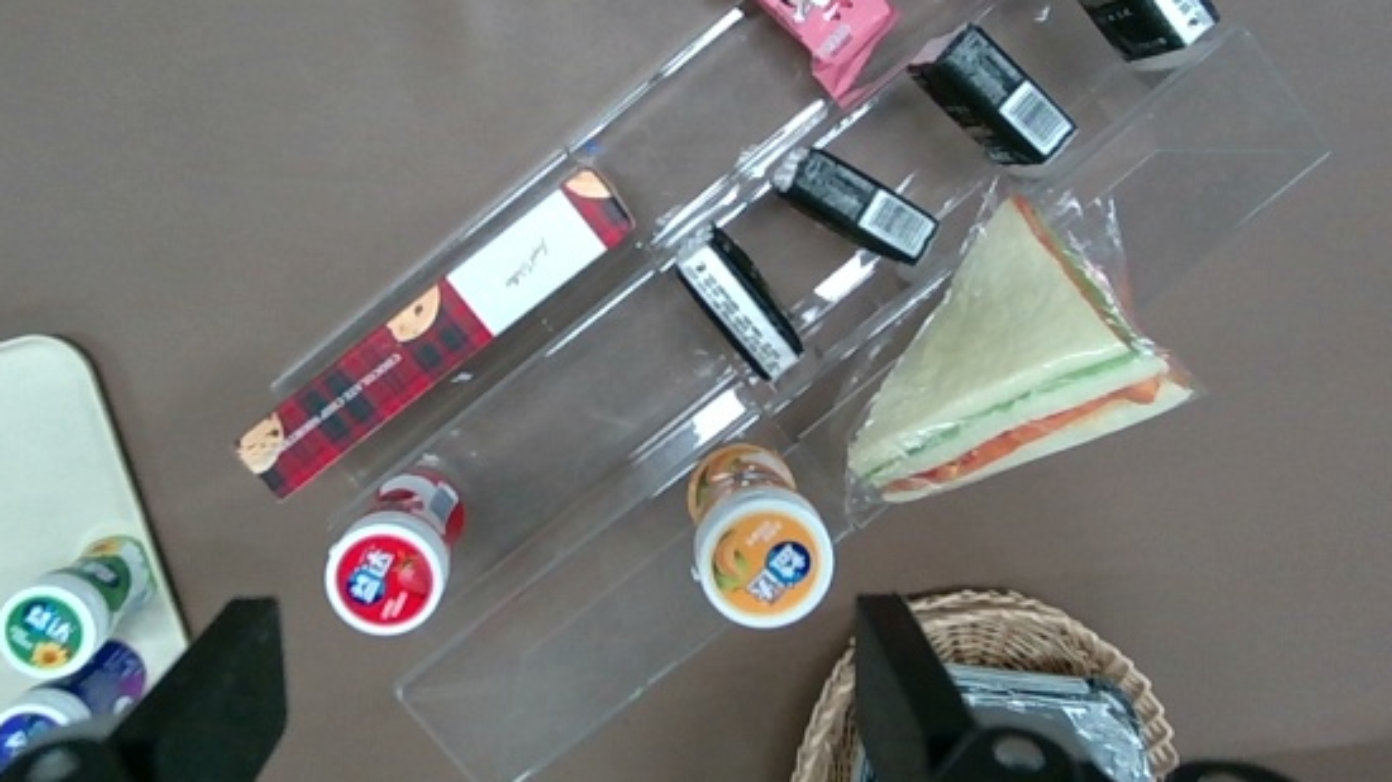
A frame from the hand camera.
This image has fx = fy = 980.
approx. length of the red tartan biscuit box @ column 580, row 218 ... 24 centimetres
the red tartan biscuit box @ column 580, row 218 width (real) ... 4 centimetres
